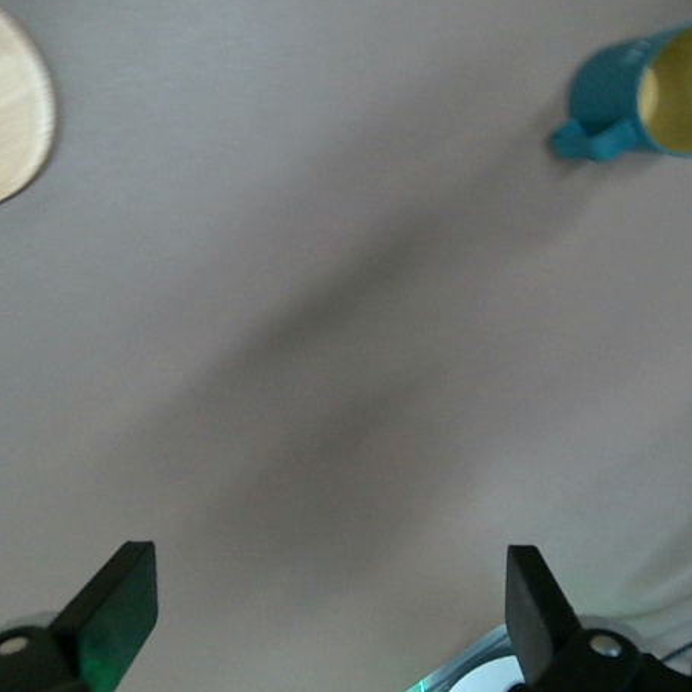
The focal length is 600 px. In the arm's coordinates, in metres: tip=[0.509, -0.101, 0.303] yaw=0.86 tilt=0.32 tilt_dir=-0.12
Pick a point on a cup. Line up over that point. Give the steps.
Cup: pixel (669, 94)
Going straight down, the gripper lands at: (282, 278)
Gap right in the picture ≈ 0.287 m
Gap up in the picture ≈ 0.125 m
Picture right, in the arm's axes = (cos(yaw), sin(yaw)) = (cos(0.86), sin(0.86)) = (0.652, 0.758)
Picture up, in the arm's axes = (-sin(yaw), cos(yaw)) = (-0.758, 0.652)
Move = gap right × picture right + gap up × picture up = 0.287 × (0.652, 0.758) + 0.125 × (-0.758, 0.652) = (0.092, 0.299) m
Goal = tip + move = (0.509, -0.101) + (0.092, 0.299) = (0.601, 0.198) m
Length of the move = √(0.092² + 0.299²) = 0.313 m
Lined up to begin with (within 0.02 m)? 0.313 ≥ 0.02, so no
